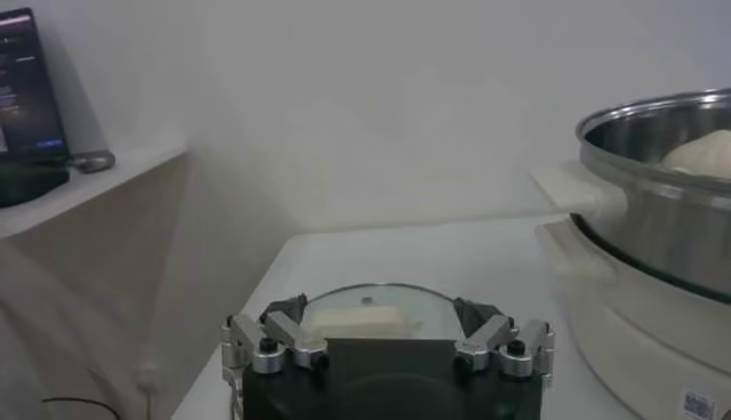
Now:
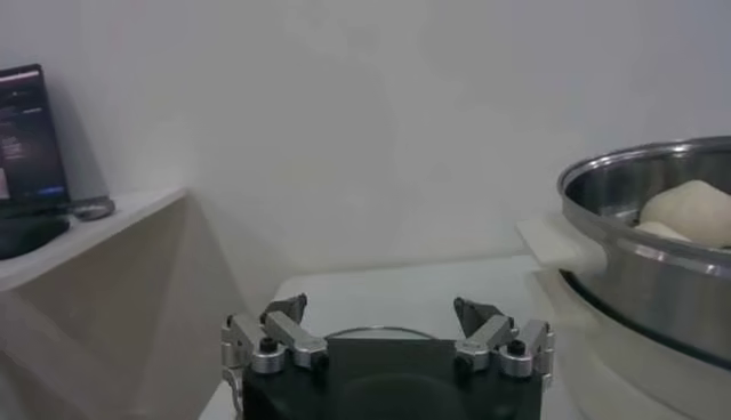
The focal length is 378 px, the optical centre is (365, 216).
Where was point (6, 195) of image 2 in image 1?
[4, 148]
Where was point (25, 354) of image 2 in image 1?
[34, 309]
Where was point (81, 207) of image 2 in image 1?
[81, 159]
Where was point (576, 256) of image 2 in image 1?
[594, 199]
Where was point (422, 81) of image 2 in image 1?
[432, 31]
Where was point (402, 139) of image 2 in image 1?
[410, 94]
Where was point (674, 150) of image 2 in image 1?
[702, 100]
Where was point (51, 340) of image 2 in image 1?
[58, 296]
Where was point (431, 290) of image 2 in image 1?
[436, 249]
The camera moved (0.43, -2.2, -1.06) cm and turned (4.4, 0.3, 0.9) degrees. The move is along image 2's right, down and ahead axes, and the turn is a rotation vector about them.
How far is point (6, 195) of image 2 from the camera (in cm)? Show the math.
Same point in image 1: (4, 148)
Lens distortion: small
With the camera's turn undone = (4, 148) rotated by (-4.4, -0.3, -0.9) degrees = (3, 183)
Shift in y = 183 - 195 = -12 px
Pixels from centre = 183 - 216 = -33 px
Depth = (focal length * move down - pixels from centre * move ahead) / shift = (378 * (-2.2) - (-33) * (-1.06)) / (-12) = (-831.6 - 34.98) / (-12) = -866.58 / (-12) = 72.2 cm
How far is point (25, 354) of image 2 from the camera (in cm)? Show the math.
Same point in image 1: (34, 309)
Lens distortion: small
With the camera's turn undone = (34, 309) rotated by (-4.4, -0.3, -0.9) degrees = (25, 346)
Shift in y = 346 - 354 = -8 px, too small to triangulate
Estimated depth ~ 94.0 cm
